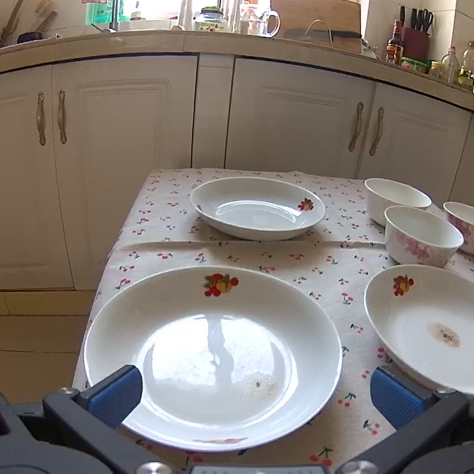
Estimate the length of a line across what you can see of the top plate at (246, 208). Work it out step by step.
Actual span ≈ 17.4 cm
Edges: (195, 208), (325, 208)
Apparent span = 325 - 195 = 130 px
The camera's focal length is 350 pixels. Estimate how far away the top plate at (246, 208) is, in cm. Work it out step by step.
Distance from the camera = focal length · actual span / apparent span = 350 · 17.4 / 130 = 46.8 cm
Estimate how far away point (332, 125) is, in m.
0.855
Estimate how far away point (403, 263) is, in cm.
39.9
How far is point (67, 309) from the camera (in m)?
1.033
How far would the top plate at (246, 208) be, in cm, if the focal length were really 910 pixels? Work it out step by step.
Distance from the camera = focal length · actual span / apparent span = 910 · 17.4 / 130 = 121.8 cm
